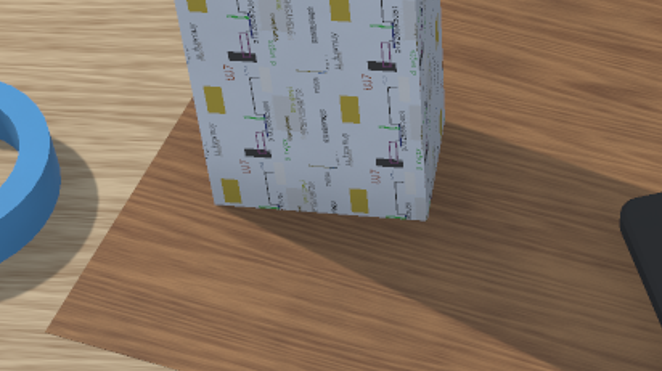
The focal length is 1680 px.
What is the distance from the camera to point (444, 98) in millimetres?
772

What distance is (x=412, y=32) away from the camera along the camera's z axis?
64.1 centimetres

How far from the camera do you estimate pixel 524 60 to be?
0.785m

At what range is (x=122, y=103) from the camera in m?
0.786

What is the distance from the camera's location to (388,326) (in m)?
0.687

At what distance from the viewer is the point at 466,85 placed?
0.776 meters

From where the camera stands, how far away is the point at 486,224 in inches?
28.32

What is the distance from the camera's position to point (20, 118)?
75.0cm
